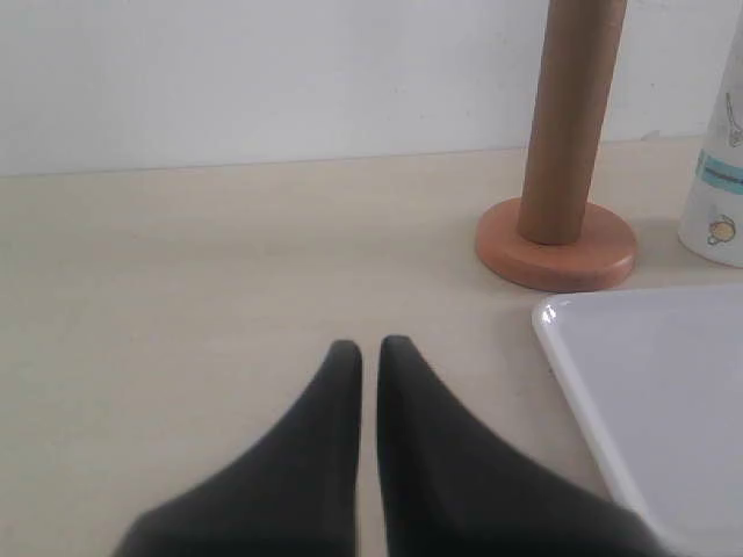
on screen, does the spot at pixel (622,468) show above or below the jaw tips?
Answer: Below
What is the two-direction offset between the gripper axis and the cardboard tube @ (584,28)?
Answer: 14.1 cm to the right / 7.7 cm up
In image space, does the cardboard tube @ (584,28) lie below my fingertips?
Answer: No
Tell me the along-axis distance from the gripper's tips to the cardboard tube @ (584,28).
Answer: Roughly 30.9 cm
